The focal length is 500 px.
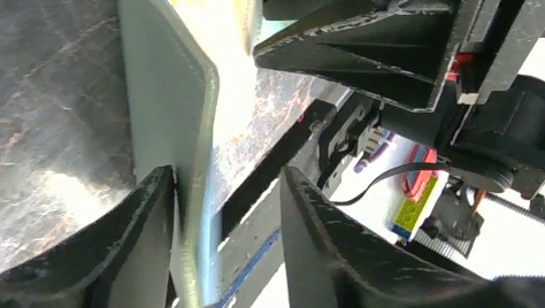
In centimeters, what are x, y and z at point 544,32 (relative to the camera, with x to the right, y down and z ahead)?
(9.2, -4.2, 17.3)

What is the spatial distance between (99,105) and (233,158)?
117 mm

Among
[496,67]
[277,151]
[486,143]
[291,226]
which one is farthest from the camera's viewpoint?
[486,143]

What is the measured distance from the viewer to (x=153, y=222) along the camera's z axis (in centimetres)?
10.2

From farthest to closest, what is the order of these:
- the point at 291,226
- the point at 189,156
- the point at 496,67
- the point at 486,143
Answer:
the point at 486,143 > the point at 496,67 > the point at 189,156 > the point at 291,226

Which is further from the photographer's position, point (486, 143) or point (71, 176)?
point (486, 143)

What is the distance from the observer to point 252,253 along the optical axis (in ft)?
1.231

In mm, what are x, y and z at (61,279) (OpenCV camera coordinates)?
(-29, 17, 67)

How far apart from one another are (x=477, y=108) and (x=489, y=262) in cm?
390.1

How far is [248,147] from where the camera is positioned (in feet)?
0.974

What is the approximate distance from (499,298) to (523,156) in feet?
1.191

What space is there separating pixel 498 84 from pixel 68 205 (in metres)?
0.170

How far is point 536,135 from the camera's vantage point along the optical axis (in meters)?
0.367

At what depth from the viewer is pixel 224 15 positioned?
21.0 cm

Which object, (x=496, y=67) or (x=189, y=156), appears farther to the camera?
(x=496, y=67)

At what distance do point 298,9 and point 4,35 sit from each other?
136 millimetres

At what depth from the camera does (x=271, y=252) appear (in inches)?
15.84

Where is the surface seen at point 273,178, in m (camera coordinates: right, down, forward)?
(-0.001, 0.017, 0.352)

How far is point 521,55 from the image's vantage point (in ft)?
0.567

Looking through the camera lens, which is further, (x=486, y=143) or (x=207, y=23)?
(x=486, y=143)

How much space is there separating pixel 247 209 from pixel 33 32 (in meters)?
0.215

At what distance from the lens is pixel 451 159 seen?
400mm

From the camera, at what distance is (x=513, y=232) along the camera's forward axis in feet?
12.411
